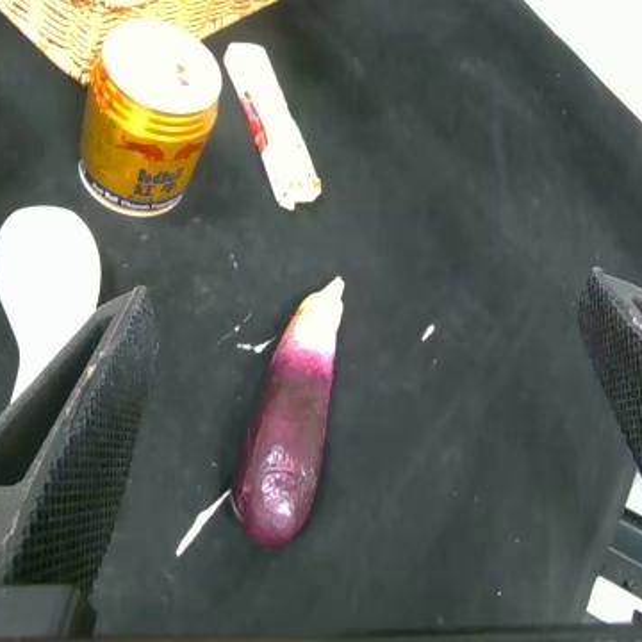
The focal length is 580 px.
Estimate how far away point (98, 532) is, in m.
0.09
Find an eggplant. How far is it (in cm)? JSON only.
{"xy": [291, 421], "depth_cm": 28.9}
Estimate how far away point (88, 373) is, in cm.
9.0
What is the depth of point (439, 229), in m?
0.45
